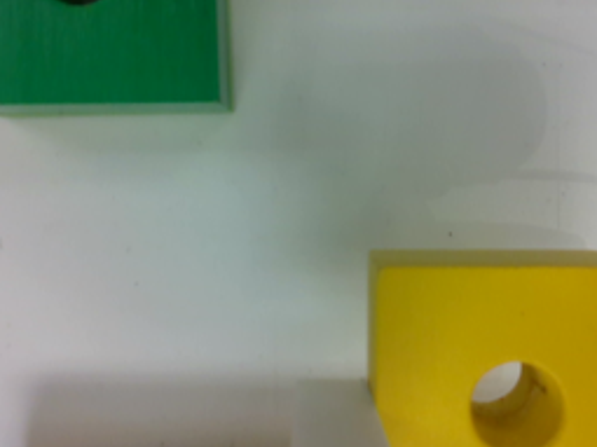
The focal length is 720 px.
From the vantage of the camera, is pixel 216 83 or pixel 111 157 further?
pixel 111 157

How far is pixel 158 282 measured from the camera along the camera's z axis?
19.2cm

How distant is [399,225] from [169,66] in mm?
72

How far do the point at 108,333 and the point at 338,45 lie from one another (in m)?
0.10

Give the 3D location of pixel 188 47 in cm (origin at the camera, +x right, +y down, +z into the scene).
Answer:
(-2.4, -3.9, 15.9)

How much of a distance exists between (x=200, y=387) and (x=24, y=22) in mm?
100

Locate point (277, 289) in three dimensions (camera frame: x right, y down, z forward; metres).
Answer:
(-0.006, 0.017, 0.192)

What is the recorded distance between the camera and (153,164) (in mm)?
190

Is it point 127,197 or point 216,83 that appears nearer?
point 216,83

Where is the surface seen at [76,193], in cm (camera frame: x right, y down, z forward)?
(-5.8, -0.8, 19.1)

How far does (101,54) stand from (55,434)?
4.02 inches

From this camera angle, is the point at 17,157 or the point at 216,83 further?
the point at 17,157

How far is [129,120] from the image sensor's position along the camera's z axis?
0.19m

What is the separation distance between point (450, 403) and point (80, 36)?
0.11m

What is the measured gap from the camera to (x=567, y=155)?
187mm

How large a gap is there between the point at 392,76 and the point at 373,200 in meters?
0.03

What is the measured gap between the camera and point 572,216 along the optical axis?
0.618ft

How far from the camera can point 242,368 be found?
0.19 metres

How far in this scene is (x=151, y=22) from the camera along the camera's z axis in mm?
158

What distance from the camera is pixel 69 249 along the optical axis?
0.630 feet

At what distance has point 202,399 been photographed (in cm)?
19.5
